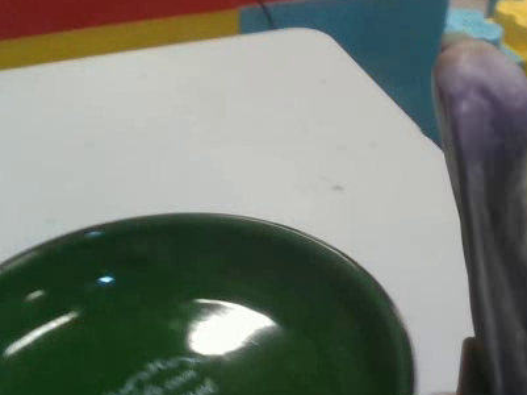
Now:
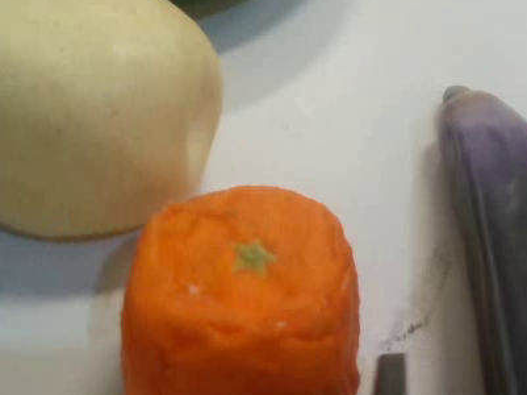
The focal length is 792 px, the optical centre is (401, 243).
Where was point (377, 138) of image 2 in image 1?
out of view
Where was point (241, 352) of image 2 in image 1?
out of view
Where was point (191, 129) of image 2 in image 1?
out of view
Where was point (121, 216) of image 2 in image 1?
out of view
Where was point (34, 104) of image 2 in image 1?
out of view
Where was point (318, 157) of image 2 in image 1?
out of view
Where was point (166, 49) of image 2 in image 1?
out of view
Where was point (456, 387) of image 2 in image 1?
out of view
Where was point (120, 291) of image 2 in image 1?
out of view
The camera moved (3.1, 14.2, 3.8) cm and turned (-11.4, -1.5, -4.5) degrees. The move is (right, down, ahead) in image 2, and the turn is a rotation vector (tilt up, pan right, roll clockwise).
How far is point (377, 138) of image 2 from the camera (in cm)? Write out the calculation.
In image 1: out of view, so can't triangulate
Depth ≈ 27.6 cm
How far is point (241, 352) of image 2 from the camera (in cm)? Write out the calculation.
In image 1: out of view, so can't triangulate
Depth ≈ 16.6 cm
